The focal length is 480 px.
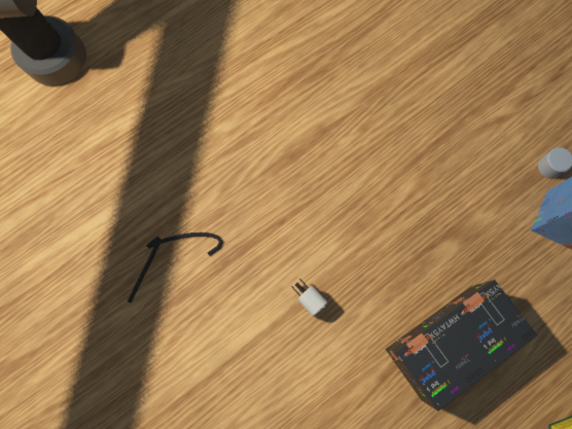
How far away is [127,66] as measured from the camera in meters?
0.66

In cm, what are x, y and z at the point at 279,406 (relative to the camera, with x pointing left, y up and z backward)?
(0.7, -22.1, -54.4)

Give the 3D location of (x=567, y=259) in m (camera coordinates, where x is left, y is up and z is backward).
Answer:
(-0.342, -0.055, -0.563)

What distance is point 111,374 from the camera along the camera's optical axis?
1.849 ft

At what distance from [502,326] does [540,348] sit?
0.362ft

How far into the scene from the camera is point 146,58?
2.152 ft

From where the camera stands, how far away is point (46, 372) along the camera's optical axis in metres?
0.57

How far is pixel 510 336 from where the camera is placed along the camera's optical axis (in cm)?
47.2

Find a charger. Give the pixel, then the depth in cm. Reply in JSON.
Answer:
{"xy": [311, 298], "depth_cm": 53.3}

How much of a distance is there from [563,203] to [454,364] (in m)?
0.22

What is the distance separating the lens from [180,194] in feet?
2.00

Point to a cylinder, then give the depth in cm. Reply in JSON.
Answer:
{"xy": [556, 163], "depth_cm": 56.3}

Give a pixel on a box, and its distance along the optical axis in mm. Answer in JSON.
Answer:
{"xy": [460, 344], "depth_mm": 474}

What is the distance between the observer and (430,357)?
0.47 metres

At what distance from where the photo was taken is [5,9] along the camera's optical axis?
0.52 m
